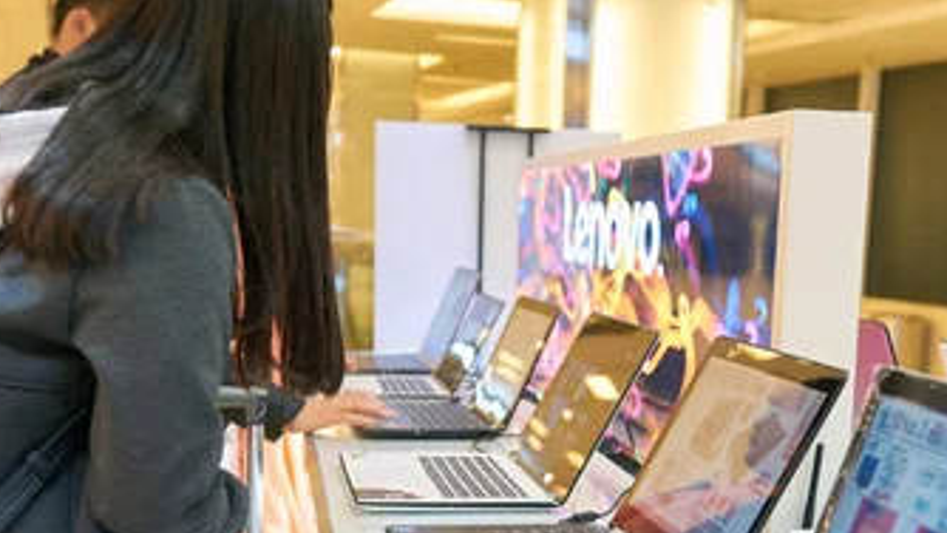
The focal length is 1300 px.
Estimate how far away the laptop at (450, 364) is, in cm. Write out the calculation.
Edge pixels: (363, 389), (501, 299)
Physical size ≈ 36.4 cm
Size in the image = √((501 − 363)² + (389 − 299)²) = 165 px
Distance = focal length × physical size / size in the image = 1300 × 36.4 / 165 = 286.8 cm
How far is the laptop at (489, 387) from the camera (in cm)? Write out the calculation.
Edge pixels: (370, 439), (551, 302)
Physical size ≈ 41.5 cm
Size in the image = √((551 − 370)² + (439 − 302)²) = 227 px
Distance = focal length × physical size / size in the image = 1300 × 41.5 / 227 = 237.7 cm
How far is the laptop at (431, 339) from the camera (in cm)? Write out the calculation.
Edge pixels: (355, 373), (478, 271)
Physical size ≈ 40.3 cm
Size in the image = √((478 − 355)² + (373 − 271)²) = 160 px
Distance = focal length × physical size / size in the image = 1300 × 40.3 / 160 = 327.4 cm
